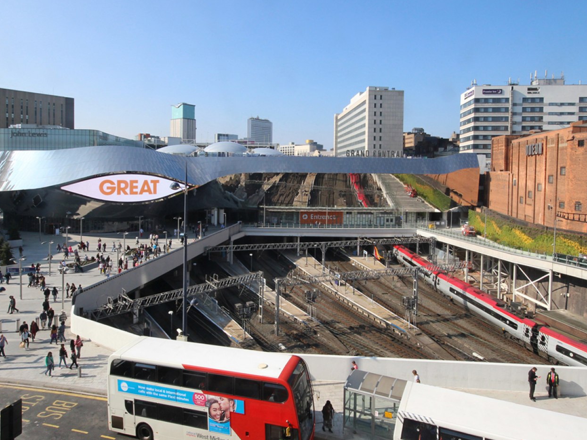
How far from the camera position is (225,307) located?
4025 centimetres

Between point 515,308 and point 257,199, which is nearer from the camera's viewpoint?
point 515,308

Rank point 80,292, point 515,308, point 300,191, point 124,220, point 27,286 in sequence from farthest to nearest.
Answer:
point 300,191, point 124,220, point 515,308, point 27,286, point 80,292

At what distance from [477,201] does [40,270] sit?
55445 millimetres

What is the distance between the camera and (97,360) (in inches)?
739

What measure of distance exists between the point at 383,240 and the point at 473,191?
1916 centimetres

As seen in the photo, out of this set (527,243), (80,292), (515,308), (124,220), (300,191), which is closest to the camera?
(80,292)

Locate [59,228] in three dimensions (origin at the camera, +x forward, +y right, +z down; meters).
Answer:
(53.41, -26.90, 0.92)

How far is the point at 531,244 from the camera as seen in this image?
4547 cm

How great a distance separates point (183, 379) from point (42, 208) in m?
48.3

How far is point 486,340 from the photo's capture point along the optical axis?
117 feet

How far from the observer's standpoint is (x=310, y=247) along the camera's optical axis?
56154 millimetres

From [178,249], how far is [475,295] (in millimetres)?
25471

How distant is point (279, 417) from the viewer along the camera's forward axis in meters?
11.6

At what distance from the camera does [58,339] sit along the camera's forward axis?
20992 millimetres

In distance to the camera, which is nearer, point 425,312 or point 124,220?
point 425,312

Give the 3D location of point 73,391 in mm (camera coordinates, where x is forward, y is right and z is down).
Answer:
(16008, -7510, 5849)

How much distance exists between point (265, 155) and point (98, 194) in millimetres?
28519

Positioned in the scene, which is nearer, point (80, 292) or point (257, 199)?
point (80, 292)

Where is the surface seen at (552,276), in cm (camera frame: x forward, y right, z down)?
(3943, 2143, 470)

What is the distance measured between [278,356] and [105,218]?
4653 cm

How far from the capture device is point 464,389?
17.0 meters

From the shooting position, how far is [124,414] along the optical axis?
1296 cm
